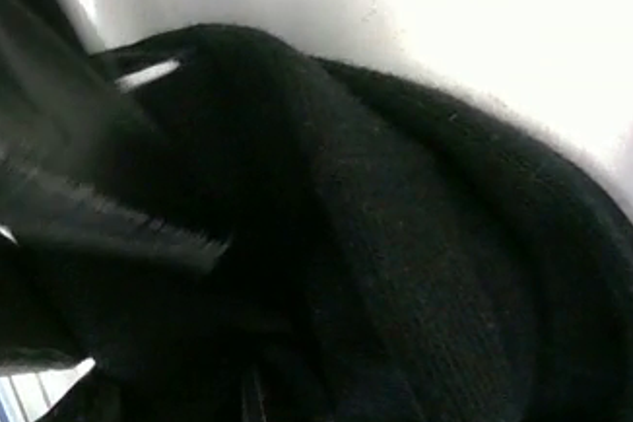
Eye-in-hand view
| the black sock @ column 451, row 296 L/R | Right |
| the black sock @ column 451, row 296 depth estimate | 97 mm |
